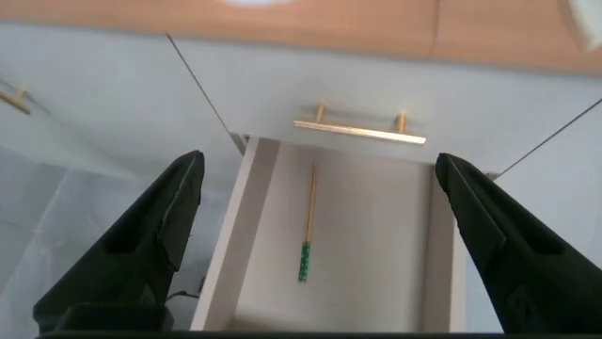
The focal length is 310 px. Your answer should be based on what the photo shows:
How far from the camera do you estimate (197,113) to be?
0.459m

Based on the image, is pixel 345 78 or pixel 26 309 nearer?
pixel 345 78

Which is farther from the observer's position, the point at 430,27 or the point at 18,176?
the point at 18,176

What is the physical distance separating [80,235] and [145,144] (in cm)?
67.6

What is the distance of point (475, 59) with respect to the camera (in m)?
0.250

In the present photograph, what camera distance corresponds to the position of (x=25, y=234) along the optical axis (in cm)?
103.7

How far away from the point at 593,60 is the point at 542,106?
0.058 m

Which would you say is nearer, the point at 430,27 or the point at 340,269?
the point at 430,27

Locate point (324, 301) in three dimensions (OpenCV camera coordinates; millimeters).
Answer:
(45, 237, 541)

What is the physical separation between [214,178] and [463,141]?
564 millimetres

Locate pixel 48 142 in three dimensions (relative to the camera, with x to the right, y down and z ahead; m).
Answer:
(-0.644, -0.064, 0.783)

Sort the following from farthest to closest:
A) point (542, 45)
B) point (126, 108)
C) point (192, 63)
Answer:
point (126, 108)
point (192, 63)
point (542, 45)

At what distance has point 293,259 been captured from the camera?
1.875 ft

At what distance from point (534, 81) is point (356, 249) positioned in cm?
38.8

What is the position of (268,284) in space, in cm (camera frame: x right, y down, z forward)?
(-5.6, 21.4, 56.0)

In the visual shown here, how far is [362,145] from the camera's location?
1.453 feet

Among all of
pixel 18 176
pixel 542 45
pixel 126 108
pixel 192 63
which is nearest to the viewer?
pixel 542 45

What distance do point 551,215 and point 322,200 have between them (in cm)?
39.9

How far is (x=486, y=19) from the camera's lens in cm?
26.3

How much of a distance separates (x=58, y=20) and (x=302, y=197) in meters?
0.437

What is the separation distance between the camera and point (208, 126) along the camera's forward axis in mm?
493

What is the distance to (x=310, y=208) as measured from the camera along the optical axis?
0.590 m

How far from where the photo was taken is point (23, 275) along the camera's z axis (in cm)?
104.6
